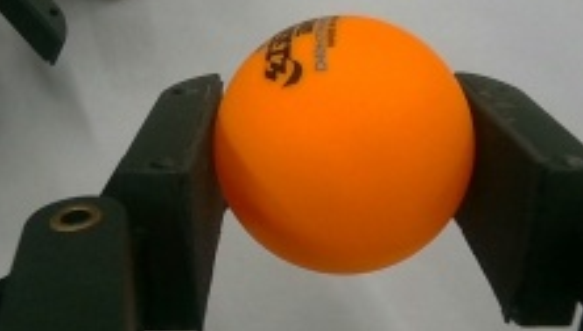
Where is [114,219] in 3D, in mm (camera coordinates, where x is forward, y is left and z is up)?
(74, 23, -7)

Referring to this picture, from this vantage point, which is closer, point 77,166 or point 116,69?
point 77,166

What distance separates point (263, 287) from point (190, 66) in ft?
0.34

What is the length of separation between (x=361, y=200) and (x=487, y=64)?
0.488 feet

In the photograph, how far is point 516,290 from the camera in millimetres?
83

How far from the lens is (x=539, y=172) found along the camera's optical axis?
7.6 centimetres

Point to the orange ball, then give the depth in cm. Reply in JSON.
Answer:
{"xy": [342, 143], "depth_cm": 8.2}

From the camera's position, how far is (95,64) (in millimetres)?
248

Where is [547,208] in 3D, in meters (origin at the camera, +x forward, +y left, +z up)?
(0.077, -0.035, -0.006)

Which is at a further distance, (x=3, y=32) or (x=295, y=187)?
(x=3, y=32)

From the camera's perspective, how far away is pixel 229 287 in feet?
0.59

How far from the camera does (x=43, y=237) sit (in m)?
0.07

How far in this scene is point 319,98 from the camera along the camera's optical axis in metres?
0.08

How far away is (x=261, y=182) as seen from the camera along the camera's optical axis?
0.283 ft

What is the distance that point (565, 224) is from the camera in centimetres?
7.8

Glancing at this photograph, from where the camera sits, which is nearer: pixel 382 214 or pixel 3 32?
pixel 382 214

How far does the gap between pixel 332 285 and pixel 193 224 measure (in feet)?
0.34

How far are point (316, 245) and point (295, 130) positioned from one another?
0.02 meters
